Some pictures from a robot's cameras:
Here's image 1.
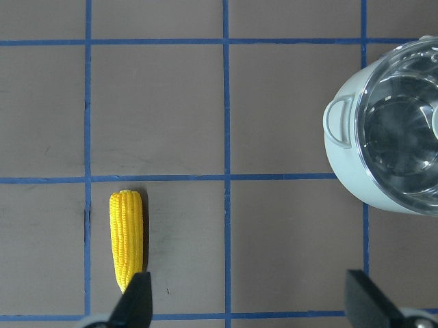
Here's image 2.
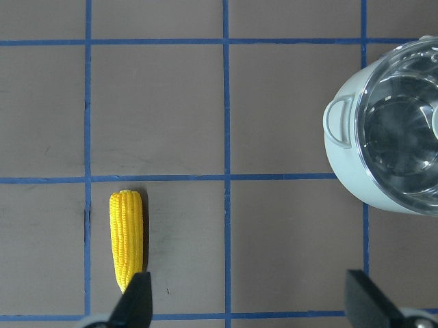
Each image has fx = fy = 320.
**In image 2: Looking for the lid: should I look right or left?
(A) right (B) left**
A

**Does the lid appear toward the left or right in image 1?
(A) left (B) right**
B

